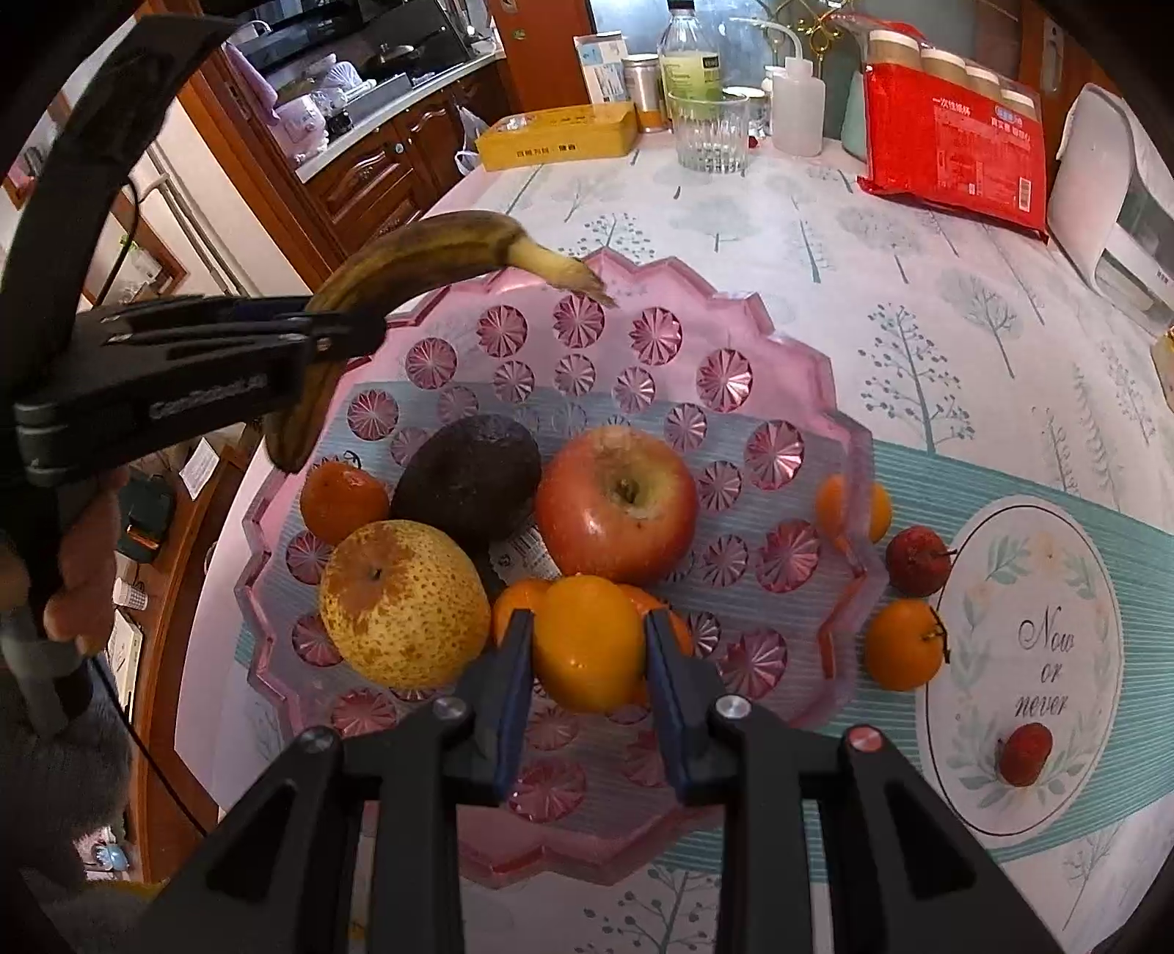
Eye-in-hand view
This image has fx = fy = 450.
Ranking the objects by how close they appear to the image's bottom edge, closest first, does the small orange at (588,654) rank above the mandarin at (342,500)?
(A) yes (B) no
A
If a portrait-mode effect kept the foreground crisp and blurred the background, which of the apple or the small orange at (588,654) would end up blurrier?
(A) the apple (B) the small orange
A
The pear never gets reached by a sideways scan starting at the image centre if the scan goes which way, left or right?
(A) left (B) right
B
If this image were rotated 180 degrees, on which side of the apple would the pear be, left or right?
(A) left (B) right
B
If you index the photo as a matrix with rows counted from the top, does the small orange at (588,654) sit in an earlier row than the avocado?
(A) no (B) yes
A
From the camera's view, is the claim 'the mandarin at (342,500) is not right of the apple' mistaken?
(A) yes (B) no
B
